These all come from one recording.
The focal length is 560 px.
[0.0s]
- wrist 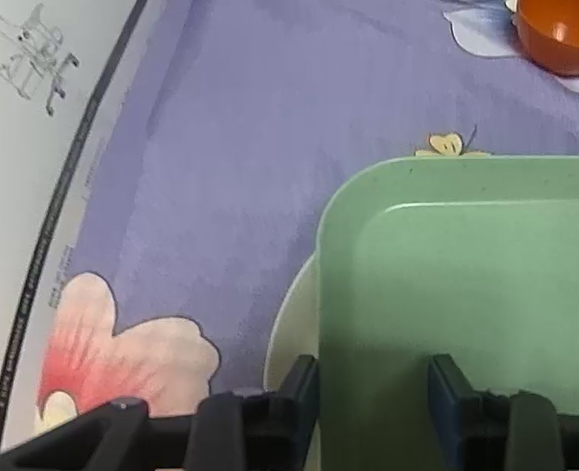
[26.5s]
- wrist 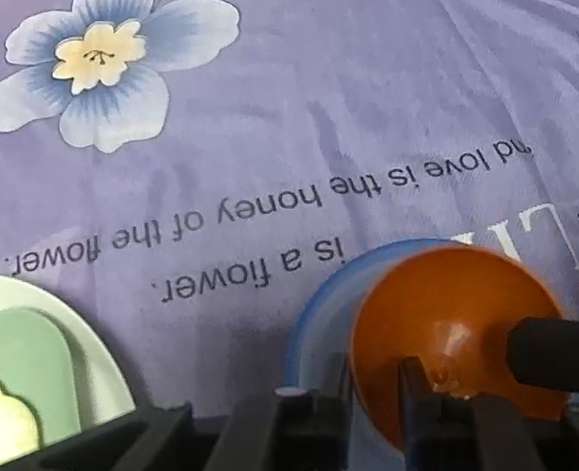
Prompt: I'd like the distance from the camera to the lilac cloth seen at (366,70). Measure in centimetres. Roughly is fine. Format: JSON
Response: {"value_cm": 31}

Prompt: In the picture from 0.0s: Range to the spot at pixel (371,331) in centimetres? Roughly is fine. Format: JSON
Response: {"value_cm": 17}

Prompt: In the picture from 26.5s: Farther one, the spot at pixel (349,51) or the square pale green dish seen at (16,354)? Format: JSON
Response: {"value": "spot at pixel (349,51)"}

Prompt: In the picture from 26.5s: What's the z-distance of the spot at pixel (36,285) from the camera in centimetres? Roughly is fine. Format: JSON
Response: {"value_cm": 25}

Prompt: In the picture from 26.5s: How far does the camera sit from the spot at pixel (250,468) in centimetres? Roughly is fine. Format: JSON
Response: {"value_cm": 8}

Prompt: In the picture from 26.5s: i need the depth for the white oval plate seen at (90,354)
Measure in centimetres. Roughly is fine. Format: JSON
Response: {"value_cm": 21}

